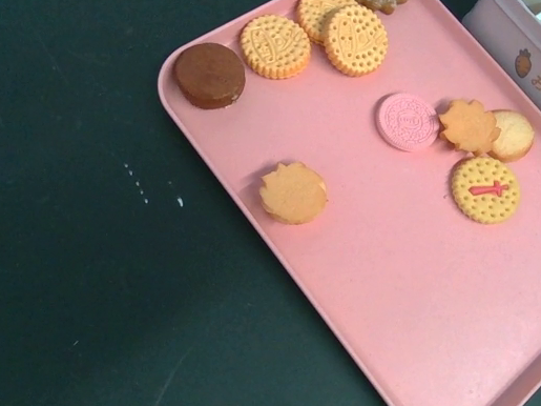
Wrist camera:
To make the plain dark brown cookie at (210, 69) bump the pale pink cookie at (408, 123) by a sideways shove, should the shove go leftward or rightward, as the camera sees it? rightward
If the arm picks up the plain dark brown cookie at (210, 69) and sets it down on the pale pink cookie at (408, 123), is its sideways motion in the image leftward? no
